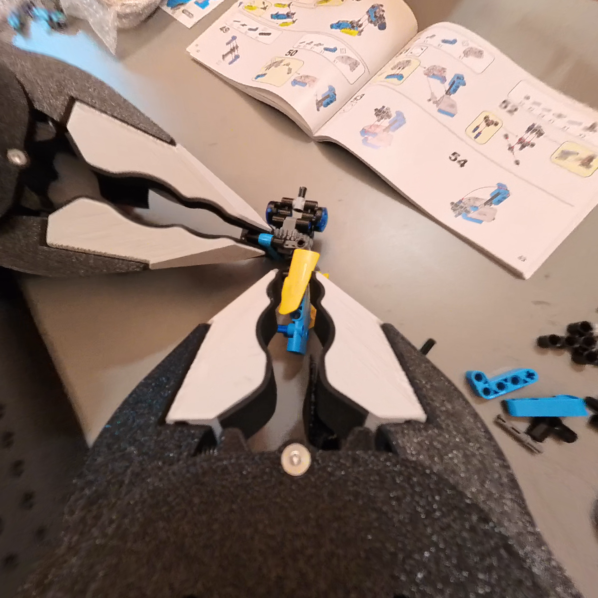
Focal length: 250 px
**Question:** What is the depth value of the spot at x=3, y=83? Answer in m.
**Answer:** Approx. 0.098 metres.

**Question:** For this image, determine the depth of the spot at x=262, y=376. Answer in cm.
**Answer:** Approx. 7.4 centimetres.

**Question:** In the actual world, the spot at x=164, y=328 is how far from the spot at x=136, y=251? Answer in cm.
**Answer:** Approx. 8.1 centimetres.

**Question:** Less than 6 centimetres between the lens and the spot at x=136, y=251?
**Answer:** No.

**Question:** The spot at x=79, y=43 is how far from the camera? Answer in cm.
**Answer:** Approx. 29.5 centimetres.

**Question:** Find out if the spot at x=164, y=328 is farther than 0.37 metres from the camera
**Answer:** No.

